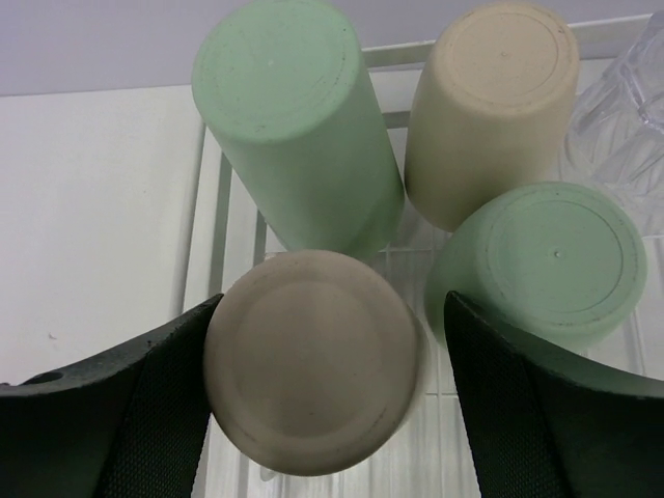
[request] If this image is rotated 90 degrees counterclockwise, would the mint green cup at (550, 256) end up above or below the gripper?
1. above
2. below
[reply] 1
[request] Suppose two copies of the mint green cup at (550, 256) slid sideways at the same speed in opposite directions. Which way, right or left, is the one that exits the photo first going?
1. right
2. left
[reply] 1
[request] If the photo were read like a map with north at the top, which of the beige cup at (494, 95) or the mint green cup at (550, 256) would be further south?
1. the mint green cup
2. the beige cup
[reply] 1
